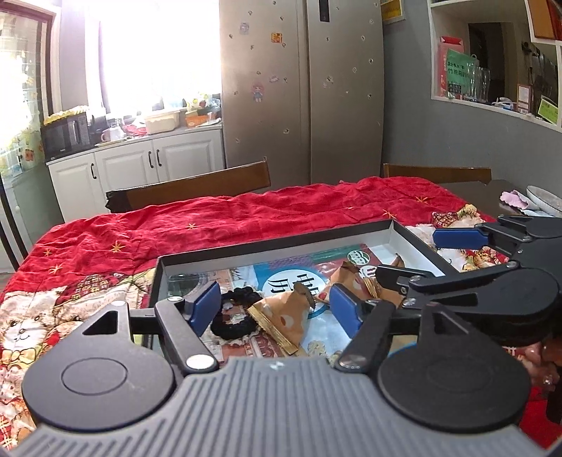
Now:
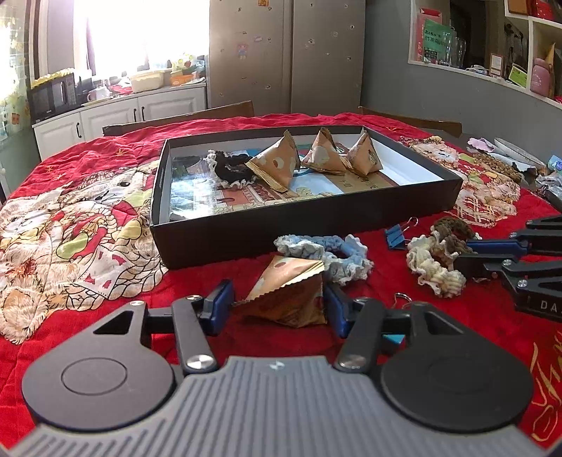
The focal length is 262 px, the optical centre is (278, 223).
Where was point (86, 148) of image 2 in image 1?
[85, 229]
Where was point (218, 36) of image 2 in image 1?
[231, 77]
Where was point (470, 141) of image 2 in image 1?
[502, 197]
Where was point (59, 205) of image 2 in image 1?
[54, 319]
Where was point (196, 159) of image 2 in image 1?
[195, 279]
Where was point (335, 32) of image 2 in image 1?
[353, 68]
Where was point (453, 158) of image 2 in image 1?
hidden
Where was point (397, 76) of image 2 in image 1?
[421, 113]
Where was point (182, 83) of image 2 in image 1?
[198, 124]
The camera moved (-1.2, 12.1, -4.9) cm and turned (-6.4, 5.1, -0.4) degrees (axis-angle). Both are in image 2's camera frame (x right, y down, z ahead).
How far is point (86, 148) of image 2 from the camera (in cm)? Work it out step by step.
Same point in image 1: (85, 229)
Lens distortion: too large to triangulate
Depth by eye ≈ 42.5 cm
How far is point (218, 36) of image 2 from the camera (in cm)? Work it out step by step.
Same point in image 1: (231, 77)
Lens distortion: too large to triangulate
Depth by eye ≈ 104.6 cm
